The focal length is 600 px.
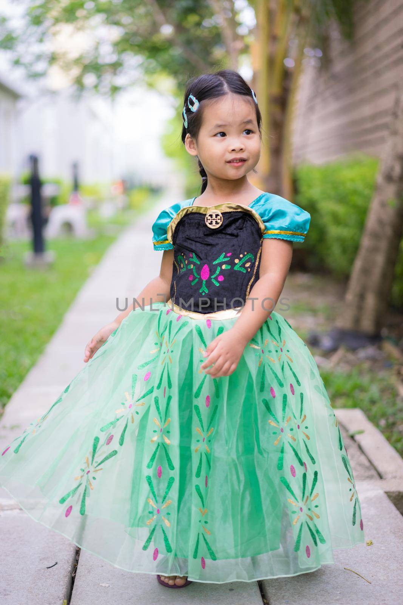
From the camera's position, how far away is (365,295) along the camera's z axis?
466cm

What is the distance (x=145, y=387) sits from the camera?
1.88 metres

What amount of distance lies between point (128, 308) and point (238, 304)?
47 centimetres

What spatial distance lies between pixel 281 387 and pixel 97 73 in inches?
417

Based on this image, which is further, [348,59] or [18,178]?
[18,178]

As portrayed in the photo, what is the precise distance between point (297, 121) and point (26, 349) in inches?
314

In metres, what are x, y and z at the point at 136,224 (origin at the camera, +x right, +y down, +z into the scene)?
(-1.95, -2.37, 18.17)

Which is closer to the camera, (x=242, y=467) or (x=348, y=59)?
(x=242, y=467)

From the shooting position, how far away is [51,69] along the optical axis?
11.5 m

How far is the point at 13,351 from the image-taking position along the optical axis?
480 cm

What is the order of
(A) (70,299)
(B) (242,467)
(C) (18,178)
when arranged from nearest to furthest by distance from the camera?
(B) (242,467) < (A) (70,299) < (C) (18,178)

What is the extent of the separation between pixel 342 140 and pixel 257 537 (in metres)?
6.94

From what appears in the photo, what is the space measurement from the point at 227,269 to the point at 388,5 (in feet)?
16.9

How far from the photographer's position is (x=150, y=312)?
2.03m

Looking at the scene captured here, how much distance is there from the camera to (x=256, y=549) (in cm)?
180

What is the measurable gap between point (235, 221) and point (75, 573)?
51.0 inches

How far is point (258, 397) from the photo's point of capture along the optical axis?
5.98 feet

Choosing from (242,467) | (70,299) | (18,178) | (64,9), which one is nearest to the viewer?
(242,467)

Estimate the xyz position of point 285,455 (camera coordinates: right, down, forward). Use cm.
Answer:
(25, 46, 182)

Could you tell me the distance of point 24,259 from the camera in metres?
9.36

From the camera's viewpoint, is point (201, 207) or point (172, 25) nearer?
point (201, 207)

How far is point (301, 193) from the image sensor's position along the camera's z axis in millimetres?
8336

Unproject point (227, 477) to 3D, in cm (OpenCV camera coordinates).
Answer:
(8, 52, 178)
